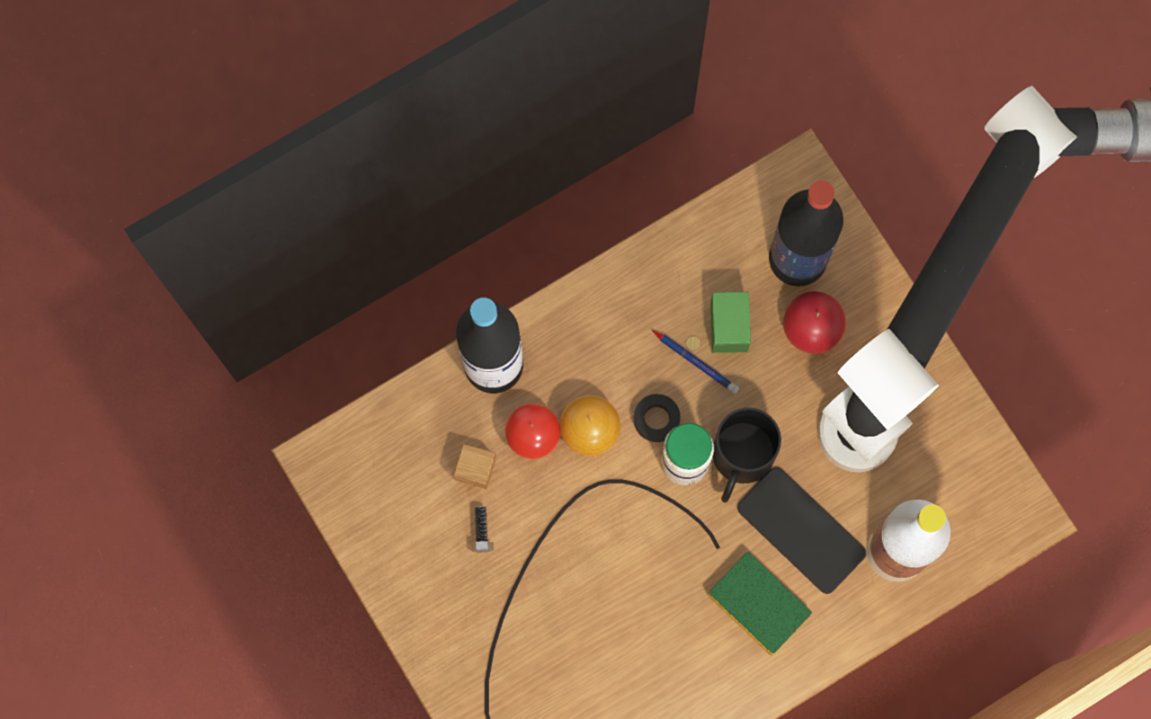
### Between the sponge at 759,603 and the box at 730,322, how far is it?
~0.35 m

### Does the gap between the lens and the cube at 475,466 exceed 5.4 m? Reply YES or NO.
NO

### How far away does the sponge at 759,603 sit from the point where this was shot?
Roughly 2.83 m from the viewpoint.

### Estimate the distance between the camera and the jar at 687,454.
Around 2.78 m.

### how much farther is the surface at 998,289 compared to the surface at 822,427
The surface at 998,289 sits 0.70 m further back.

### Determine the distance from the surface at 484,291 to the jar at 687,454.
0.88 m or so.

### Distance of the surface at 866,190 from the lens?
Approximately 3.61 m.

